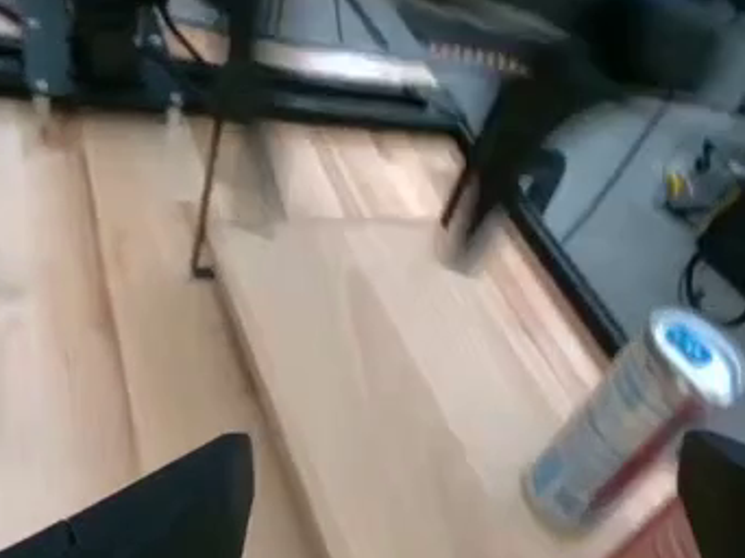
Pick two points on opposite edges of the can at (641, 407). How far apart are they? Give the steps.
Actual size: about 14.1 cm
Endpoints: (536, 513), (718, 331)
Size in the image = sqrt((718 - 536)^2 + (513 - 331)^2) = 257 px
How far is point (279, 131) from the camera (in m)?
0.687
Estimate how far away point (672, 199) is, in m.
2.910
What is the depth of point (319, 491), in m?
0.369
